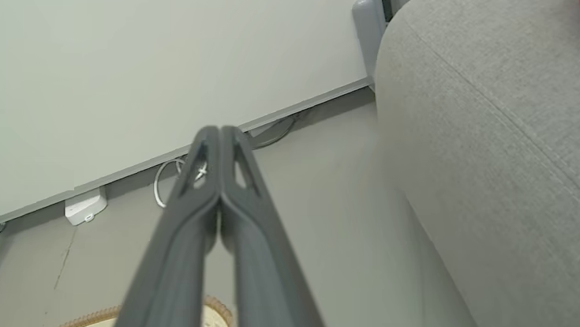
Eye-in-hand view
Give me the depth of point [140, 30].
A) 36 centimeters B) 62 centimeters
-> B) 62 centimeters
Tell me how much more distant point [84, 216] is than point [275, 18].
A) 18 centimeters B) 31 centimeters
-> A) 18 centimeters
How far from point [28, 101] is point [361, 244]?
A) 141 centimeters B) 14 centimeters C) 65 centimeters D) 30 centimeters
-> C) 65 centimeters
What depth would a depth sensor at the camera report for point [28, 101]?
A) 238 centimeters B) 125 centimeters C) 66 centimeters
-> C) 66 centimeters
Which has the lower depth value, point [31, 199] or point [538, 57]?
A) point [31, 199] B) point [538, 57]
-> B) point [538, 57]
What distance separates point [361, 244] from the camera?
A) 64 centimeters B) 20 centimeters C) 36 centimeters
-> A) 64 centimeters
